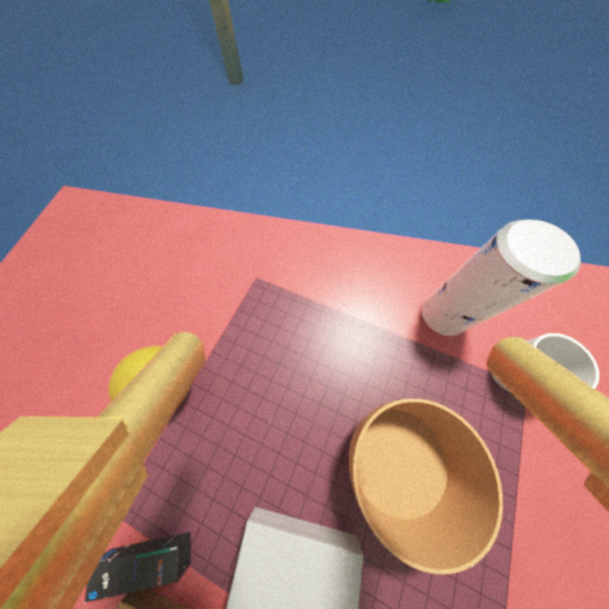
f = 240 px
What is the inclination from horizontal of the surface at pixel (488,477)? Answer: 89 degrees
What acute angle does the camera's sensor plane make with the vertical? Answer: 67 degrees
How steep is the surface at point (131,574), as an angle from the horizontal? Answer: 0 degrees
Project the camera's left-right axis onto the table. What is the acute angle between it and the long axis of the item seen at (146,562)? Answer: 10 degrees
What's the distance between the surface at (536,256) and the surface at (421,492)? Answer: 21.4 cm
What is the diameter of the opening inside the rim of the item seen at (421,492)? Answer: 10.0 cm
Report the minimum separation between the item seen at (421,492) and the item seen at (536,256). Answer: 8.7 cm
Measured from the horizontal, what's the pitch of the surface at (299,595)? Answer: 0 degrees
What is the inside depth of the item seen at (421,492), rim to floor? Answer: 5.7 cm
